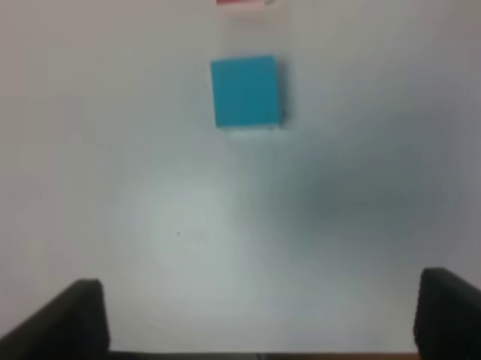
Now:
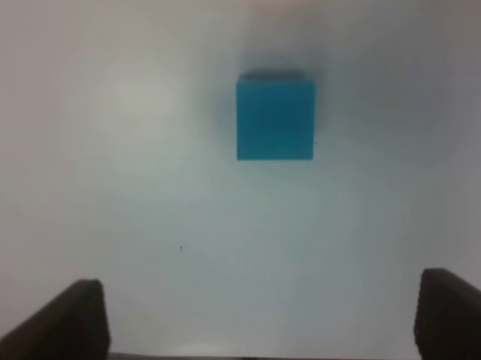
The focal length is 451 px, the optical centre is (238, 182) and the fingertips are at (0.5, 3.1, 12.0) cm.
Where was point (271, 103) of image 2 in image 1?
[240, 76]
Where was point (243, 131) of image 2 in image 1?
[218, 102]
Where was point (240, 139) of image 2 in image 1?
[216, 109]
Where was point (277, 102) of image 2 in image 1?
[245, 75]
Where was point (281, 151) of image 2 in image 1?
[251, 116]
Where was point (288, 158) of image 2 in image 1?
[258, 122]
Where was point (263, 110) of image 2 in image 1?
[233, 83]
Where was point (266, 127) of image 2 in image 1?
[237, 97]
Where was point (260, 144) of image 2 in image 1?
[233, 112]
